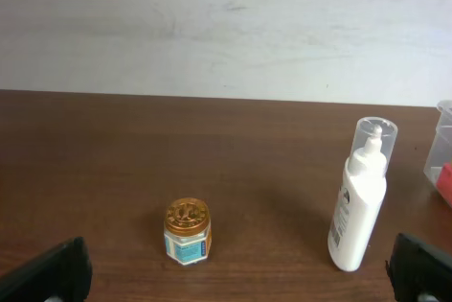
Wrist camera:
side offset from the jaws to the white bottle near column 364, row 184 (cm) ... right 9.3
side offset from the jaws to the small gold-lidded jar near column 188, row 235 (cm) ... left 4.7
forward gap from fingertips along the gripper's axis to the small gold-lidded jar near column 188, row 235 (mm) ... 133
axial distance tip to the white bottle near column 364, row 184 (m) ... 0.130
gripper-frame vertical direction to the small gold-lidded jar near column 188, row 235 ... down
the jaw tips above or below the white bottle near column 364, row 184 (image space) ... below
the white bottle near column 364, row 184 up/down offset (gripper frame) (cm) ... down 6.2
